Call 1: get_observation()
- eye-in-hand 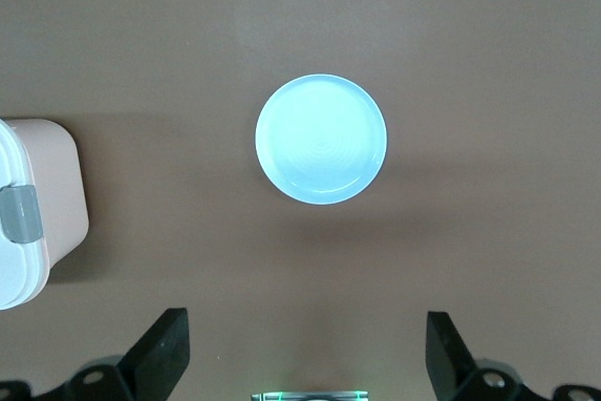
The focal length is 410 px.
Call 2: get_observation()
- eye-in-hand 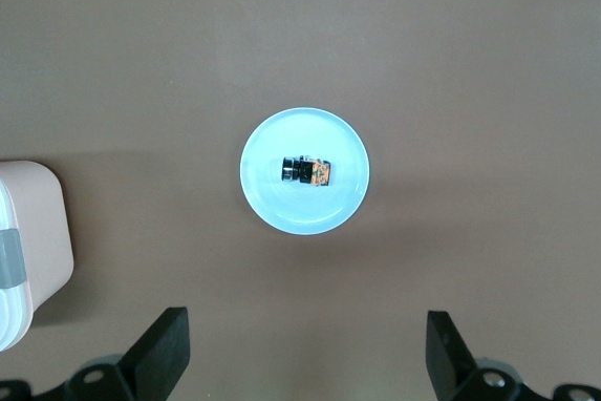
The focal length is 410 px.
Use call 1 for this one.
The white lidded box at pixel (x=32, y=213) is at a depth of 45.3 centimetres.
